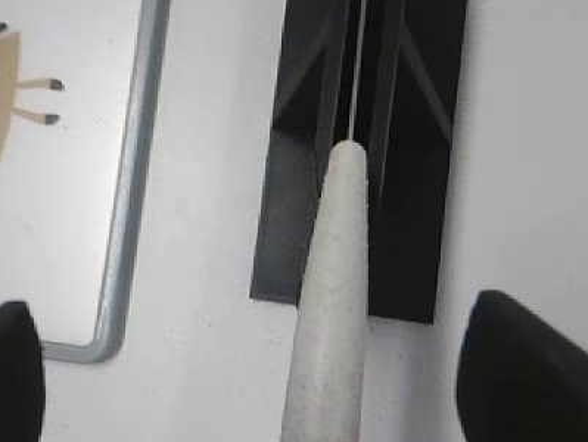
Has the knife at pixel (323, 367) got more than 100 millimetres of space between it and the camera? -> Yes.
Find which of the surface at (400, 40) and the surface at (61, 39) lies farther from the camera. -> The surface at (61, 39).
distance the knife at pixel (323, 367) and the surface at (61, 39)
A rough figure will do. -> About 224 millimetres.
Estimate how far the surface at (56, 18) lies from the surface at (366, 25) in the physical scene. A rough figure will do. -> About 188 millimetres.
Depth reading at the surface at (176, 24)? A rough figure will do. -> About 328 millimetres.
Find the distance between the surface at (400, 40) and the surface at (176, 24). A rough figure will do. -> About 161 millimetres.
